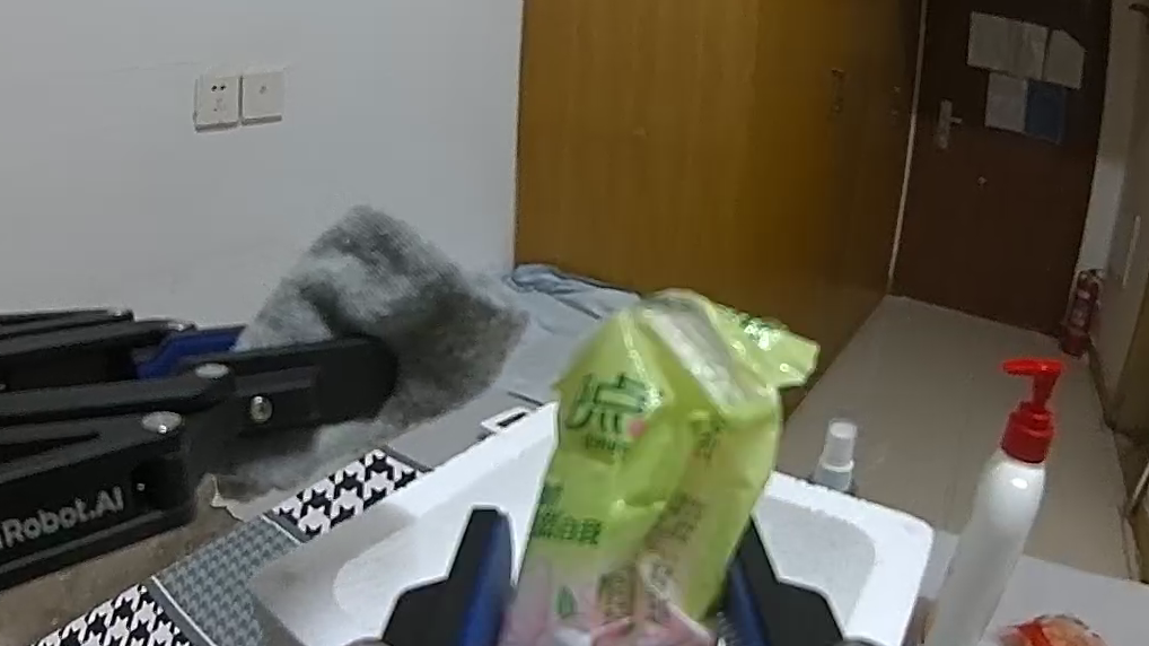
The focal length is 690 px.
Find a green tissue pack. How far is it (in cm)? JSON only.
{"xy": [666, 453], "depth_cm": 9.6}
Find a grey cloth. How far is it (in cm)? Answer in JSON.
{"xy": [395, 317], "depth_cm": 15.4}
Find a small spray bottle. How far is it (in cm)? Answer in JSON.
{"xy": [835, 455], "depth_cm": 38.7}
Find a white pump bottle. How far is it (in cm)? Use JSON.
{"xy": [1005, 521], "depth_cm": 30.9}
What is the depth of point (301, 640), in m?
0.169
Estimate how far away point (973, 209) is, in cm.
332.9
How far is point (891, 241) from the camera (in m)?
3.438
